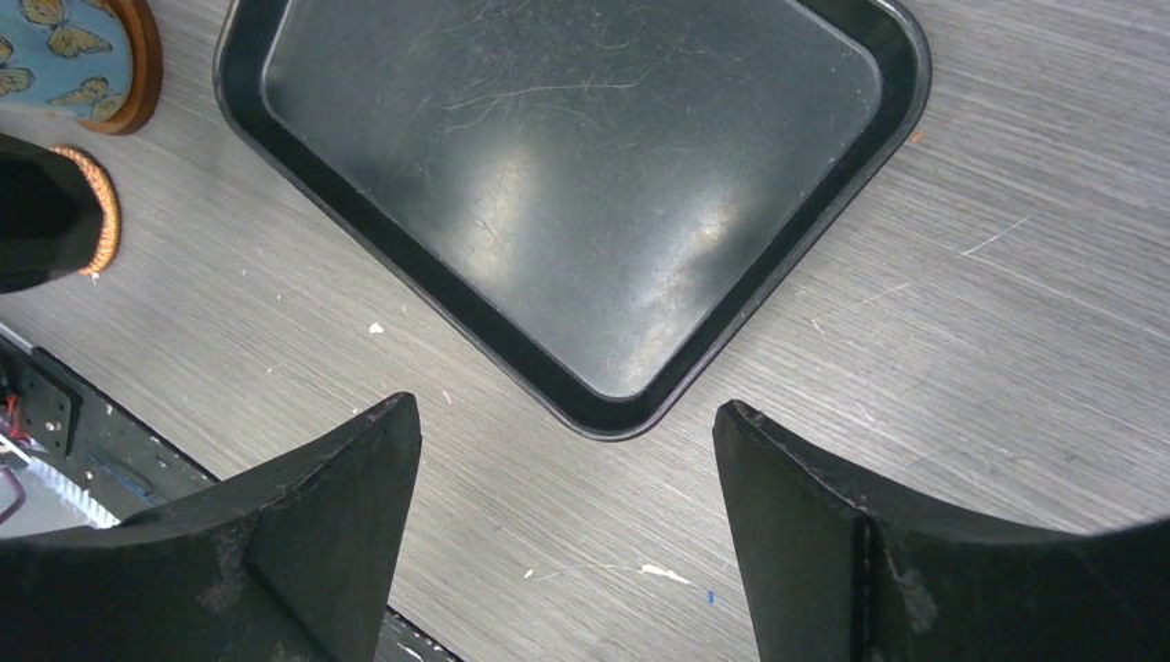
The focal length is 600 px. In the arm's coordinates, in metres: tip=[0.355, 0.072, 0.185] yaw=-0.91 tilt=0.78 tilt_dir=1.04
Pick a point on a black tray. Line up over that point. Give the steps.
Black tray: pixel (552, 207)
Spot straight below the gripper: (684, 321)
Gap right in the picture: about -0.073 m
Gap up in the picture: about 0.059 m
Picture right, in the arm's axes = (cos(yaw), sin(yaw)) = (cos(-0.91), sin(-0.91)) = (0.614, -0.790)
Picture up, in the arm's axes = (-sin(yaw), cos(yaw)) = (0.790, 0.614)
Move = gap right * picture right + gap up * picture up = -0.073 * (0.614, -0.790) + 0.059 * (0.790, 0.614) = (0.002, 0.094) m
New position = tip + move = (0.355, 0.072) + (0.002, 0.094) = (0.357, 0.166) m
Distance to move = sqrt(0.002^2 + 0.094^2) = 0.094 m
Lined up before the move (within 0.02 m)? 0.094 >= 0.02, so no
